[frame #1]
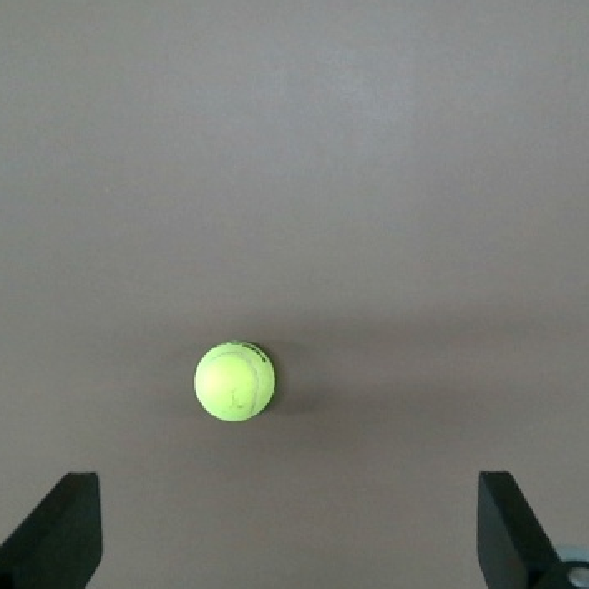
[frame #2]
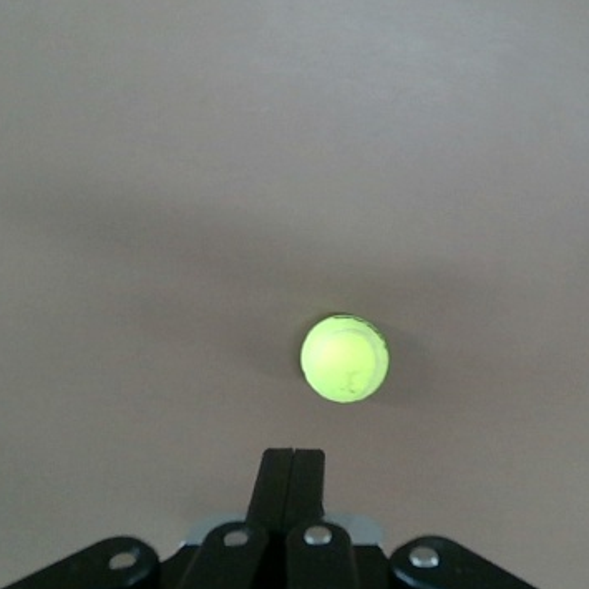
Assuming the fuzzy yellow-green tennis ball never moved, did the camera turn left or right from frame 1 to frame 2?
left
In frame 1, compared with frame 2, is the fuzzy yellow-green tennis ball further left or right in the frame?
left
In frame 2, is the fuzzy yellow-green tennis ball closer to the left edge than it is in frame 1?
no
